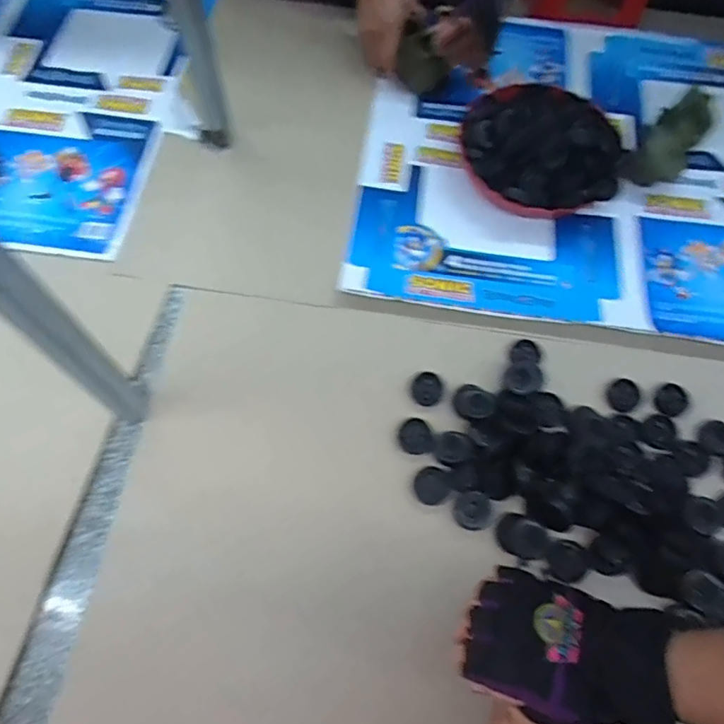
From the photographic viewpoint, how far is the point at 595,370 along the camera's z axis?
70.1cm

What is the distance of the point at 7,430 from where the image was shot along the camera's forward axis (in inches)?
28.74

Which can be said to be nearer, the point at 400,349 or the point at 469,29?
the point at 400,349

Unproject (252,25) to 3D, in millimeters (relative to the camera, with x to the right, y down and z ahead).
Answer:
(-209, -646, 1032)

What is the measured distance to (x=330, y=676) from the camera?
1.776 feet

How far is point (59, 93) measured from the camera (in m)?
0.889

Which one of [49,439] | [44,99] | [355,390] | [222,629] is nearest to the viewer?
[222,629]

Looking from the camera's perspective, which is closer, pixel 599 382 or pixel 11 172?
pixel 599 382

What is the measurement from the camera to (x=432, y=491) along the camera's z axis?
2.054 ft

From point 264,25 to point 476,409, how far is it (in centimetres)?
86.6

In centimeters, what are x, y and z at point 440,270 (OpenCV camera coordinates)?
(11.0, -12.9, 76.2)

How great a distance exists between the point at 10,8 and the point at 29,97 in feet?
0.821

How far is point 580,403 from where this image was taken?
0.683 metres

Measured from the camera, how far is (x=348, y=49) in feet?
3.309

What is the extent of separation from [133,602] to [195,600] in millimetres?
65

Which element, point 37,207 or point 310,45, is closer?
point 37,207

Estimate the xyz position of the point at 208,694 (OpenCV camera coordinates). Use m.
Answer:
(-0.154, 0.334, 0.540)

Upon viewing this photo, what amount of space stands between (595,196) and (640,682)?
612 millimetres

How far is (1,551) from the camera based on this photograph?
697 mm

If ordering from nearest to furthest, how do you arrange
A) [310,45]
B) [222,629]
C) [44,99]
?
[222,629] → [44,99] → [310,45]

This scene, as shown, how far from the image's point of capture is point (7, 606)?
26.75 inches

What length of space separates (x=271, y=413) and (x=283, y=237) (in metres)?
0.438

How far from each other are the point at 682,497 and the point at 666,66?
2.602 ft
